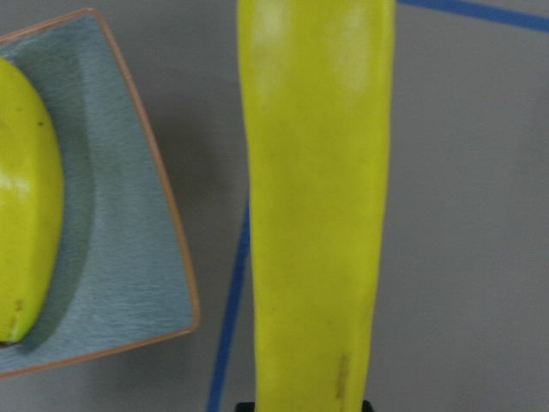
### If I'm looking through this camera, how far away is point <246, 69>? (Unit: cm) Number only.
12.1

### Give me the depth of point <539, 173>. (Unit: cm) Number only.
29.0

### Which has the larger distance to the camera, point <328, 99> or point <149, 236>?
point <149, 236>

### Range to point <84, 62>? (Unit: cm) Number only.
24.8

